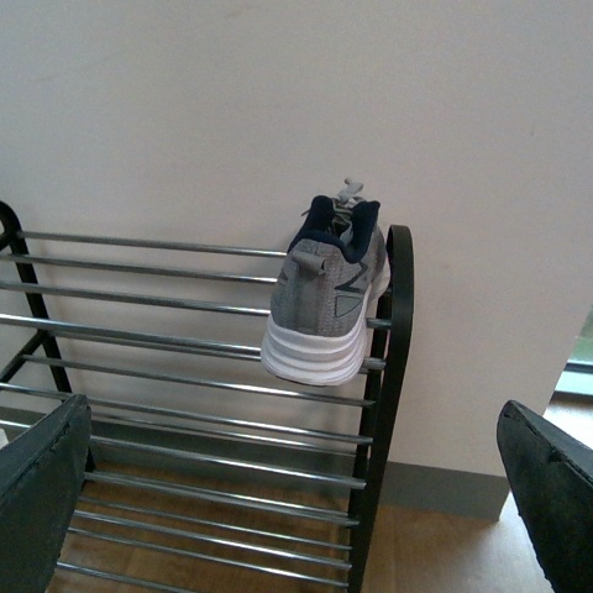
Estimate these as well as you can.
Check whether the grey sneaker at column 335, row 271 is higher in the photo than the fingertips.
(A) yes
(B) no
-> A
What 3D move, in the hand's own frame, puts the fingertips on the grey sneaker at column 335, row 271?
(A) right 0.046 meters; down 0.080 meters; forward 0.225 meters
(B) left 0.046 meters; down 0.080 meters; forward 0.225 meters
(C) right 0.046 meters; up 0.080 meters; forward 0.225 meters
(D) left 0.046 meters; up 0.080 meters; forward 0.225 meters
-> A
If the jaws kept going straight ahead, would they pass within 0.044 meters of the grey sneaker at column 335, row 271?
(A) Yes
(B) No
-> B
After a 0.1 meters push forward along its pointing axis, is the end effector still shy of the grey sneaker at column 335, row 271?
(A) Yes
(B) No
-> A
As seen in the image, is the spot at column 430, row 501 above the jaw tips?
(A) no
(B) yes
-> A
